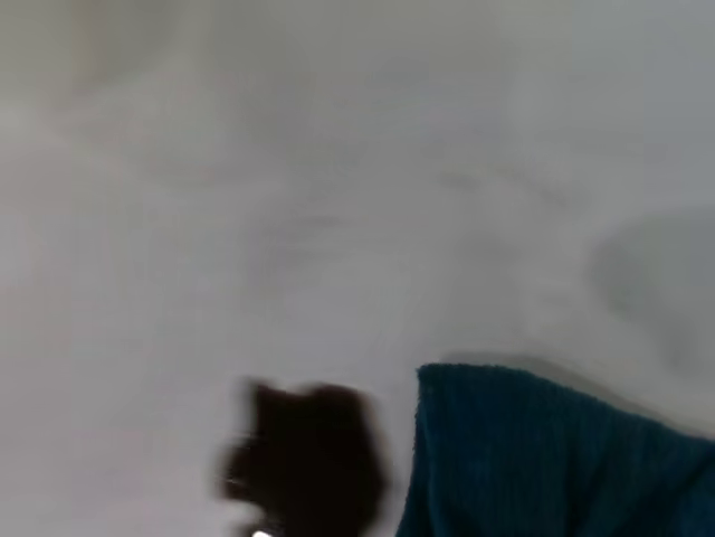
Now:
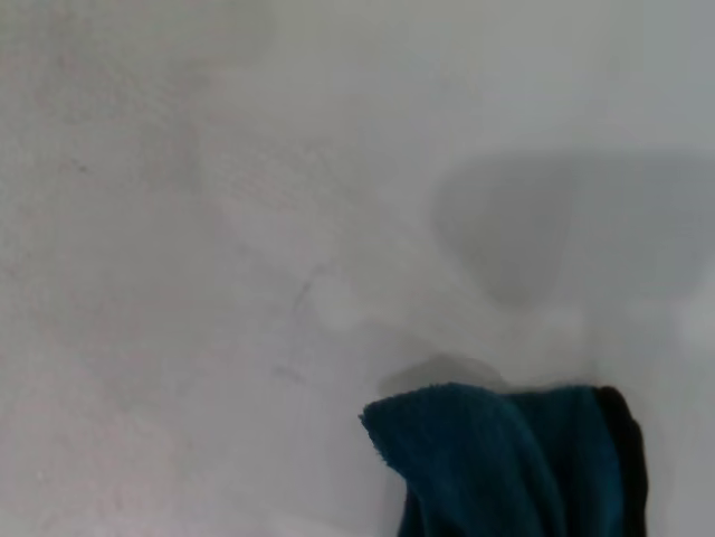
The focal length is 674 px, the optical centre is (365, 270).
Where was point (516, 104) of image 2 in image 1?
out of view
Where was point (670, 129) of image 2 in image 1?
out of view
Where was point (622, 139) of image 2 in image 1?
out of view
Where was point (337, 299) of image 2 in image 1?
out of view
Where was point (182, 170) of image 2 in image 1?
out of view
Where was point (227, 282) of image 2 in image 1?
out of view
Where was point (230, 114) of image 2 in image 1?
out of view
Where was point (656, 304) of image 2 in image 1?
out of view
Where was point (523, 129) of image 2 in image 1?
out of view
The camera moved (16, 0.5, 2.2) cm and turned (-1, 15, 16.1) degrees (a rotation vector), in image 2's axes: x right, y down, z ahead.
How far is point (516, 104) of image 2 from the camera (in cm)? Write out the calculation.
Same point in image 1: out of view, so can't triangulate
Estimated depth ≈ 24.5 cm
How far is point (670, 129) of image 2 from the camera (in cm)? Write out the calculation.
Same point in image 1: out of view, so can't triangulate
Estimated depth ≈ 24.7 cm
